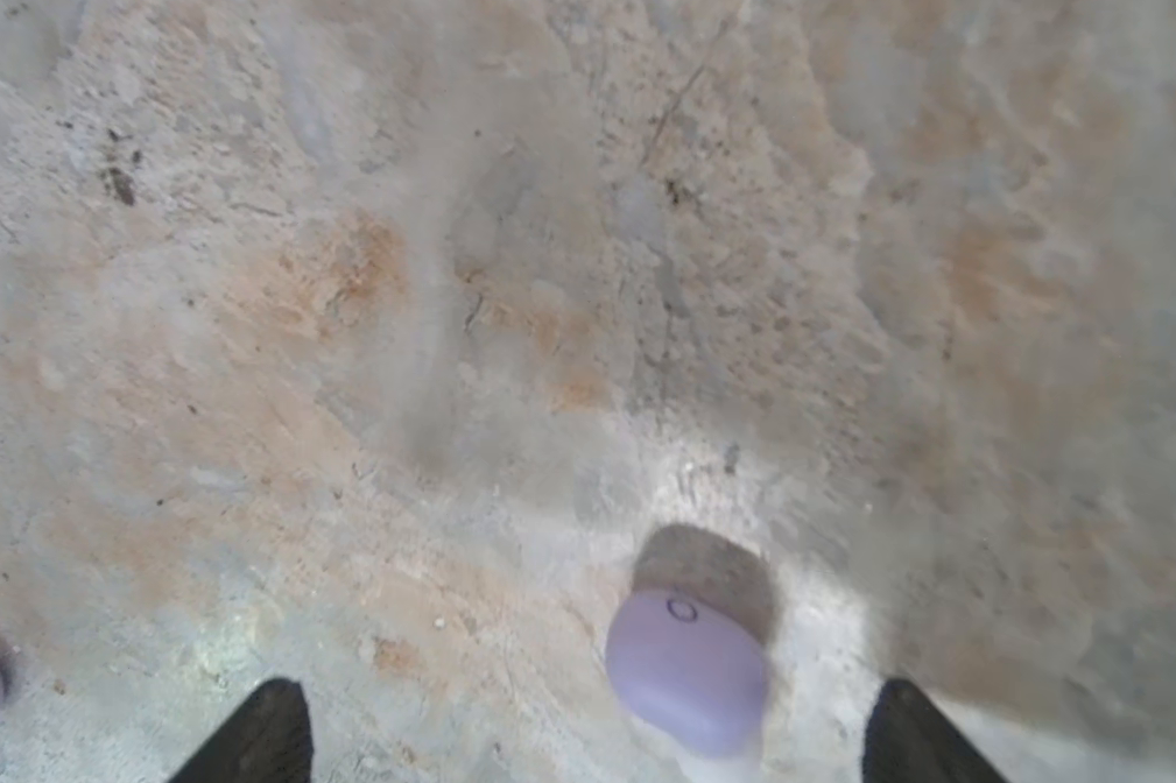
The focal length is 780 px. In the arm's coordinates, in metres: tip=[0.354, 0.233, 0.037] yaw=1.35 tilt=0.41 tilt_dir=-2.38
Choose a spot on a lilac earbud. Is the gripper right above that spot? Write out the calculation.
Lilac earbud: pixel (684, 664)
Going straight down, the gripper lands at: (605, 630)
Error right in the picture ≈ 0.011 m
Error up in the picture ≈ -0.001 m
Picture right, in the arm's axes = (cos(yaw), sin(yaw)) = (cos(1.35), sin(1.35)) = (0.219, 0.976)
Picture up, in the arm's axes = (-sin(yaw), cos(yaw)) = (-0.976, 0.219)
Move = error right × picture right + error up × picture up = 0.011 × (0.219, 0.976) + (-0.001) × (-0.976, 0.219) = (0.003, 0.011) m
Goal = tip + move = (0.354, 0.233) + (0.003, 0.011) = (0.357, 0.244) m
Length of the move = √(0.003² + 0.011²) = 0.011 m
Lined up (within 0.02 m)? 0.011 < 0.02, so yes
